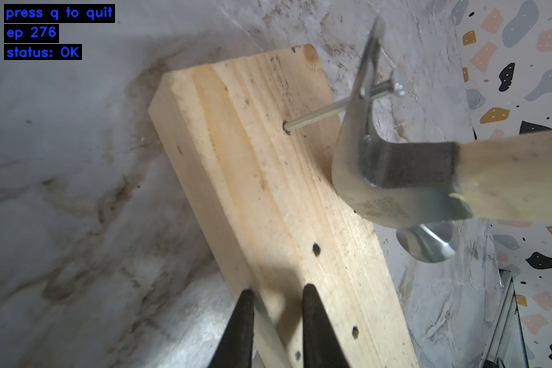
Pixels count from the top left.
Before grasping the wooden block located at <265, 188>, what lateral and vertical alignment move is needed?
0.1 inches to the left, 1.7 inches up
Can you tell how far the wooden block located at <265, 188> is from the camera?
3.5 inches
